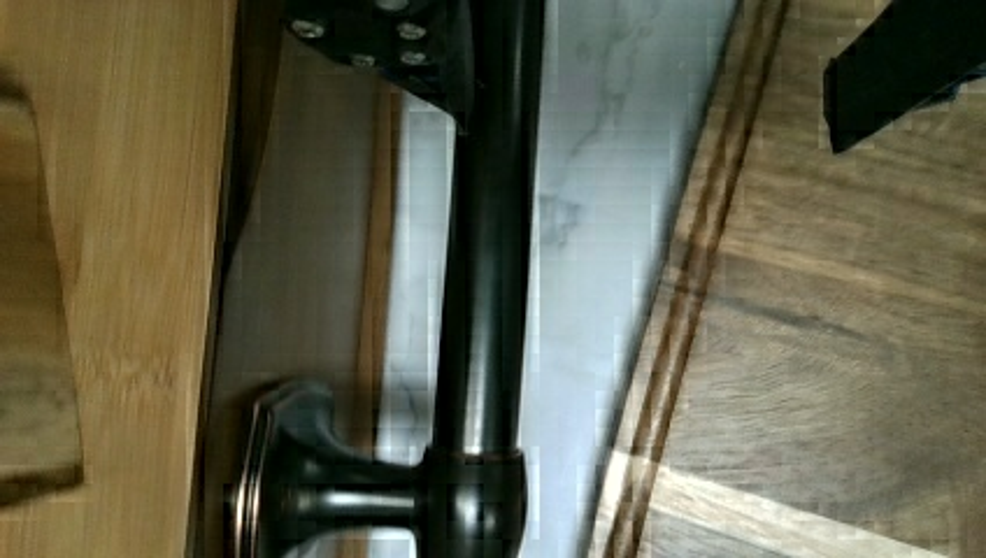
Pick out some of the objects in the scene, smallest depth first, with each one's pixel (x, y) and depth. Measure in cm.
- wooden cutting board: [40, 449], 12.6 cm
- light bamboo board: [129, 98], 14.1 cm
- dark bronze metal faucet: [480, 61], 17.8 cm
- wooden cutting board: [810, 375], 22.9 cm

